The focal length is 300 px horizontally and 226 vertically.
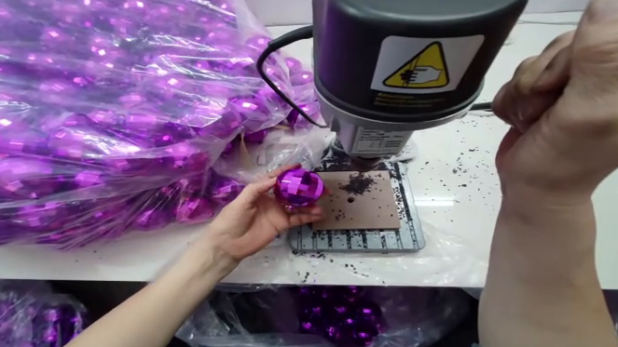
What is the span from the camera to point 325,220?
38.6cm

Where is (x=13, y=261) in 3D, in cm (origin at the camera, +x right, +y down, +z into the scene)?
(-41.9, 16.5, 39.3)

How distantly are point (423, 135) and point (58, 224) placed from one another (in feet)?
1.73

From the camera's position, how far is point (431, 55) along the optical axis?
121 millimetres

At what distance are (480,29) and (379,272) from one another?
0.36m

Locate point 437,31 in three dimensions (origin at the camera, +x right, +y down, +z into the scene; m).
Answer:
(0.048, -0.070, 0.113)

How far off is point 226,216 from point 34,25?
42.5 centimetres

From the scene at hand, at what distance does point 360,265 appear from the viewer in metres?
0.39

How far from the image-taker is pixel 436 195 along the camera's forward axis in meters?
0.45

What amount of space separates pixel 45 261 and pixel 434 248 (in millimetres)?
538

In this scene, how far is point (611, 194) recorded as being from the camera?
1.482 ft

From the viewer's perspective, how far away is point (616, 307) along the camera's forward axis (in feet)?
1.48

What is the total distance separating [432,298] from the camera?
22.72 inches

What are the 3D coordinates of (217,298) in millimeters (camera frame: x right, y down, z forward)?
(-147, 264, 460)

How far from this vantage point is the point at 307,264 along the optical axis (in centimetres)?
38.7

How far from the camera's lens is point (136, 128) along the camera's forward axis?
30.2cm

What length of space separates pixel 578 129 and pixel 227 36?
1.464 ft
